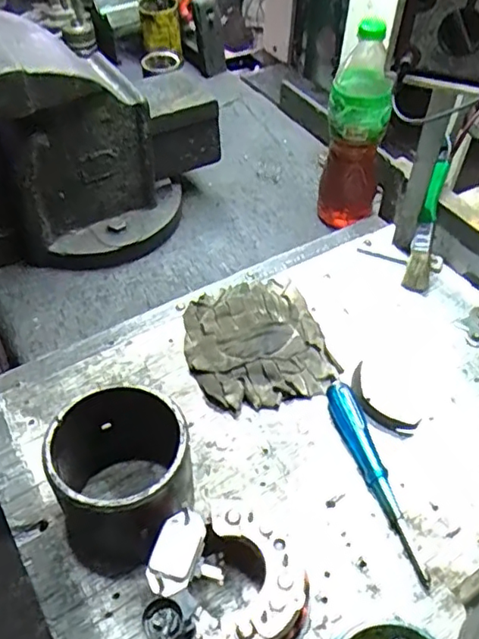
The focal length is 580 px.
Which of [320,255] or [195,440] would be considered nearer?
[195,440]

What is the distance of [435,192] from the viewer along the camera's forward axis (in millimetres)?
706

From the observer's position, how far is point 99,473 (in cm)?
53.9

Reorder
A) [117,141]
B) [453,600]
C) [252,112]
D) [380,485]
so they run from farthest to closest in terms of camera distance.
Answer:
[252,112], [117,141], [380,485], [453,600]

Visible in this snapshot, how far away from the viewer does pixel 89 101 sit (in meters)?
0.666

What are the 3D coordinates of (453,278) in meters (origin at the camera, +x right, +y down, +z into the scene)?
(0.264, -0.050, 0.725)

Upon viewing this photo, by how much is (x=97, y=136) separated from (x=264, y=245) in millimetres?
270

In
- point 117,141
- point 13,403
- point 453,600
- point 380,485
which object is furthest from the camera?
point 117,141

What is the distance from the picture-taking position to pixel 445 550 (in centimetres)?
49.9

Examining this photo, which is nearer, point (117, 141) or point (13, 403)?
point (13, 403)

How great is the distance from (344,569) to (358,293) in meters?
0.336

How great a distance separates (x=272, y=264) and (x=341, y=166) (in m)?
0.168

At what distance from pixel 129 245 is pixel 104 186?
0.084 m

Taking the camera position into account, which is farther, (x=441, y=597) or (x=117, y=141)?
(x=117, y=141)

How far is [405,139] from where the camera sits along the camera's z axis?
771mm

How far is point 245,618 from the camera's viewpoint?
0.388 m

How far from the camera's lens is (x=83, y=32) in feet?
4.006

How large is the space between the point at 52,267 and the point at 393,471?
1.614 ft

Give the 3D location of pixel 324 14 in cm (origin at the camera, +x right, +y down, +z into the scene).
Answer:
(35.3, -126.6, 245.2)

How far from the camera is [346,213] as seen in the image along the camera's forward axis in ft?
2.749

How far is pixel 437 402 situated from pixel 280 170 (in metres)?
0.485

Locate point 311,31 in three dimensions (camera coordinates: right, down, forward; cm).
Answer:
(30.9, -123.2, 252.8)

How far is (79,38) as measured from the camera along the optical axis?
124.2 centimetres
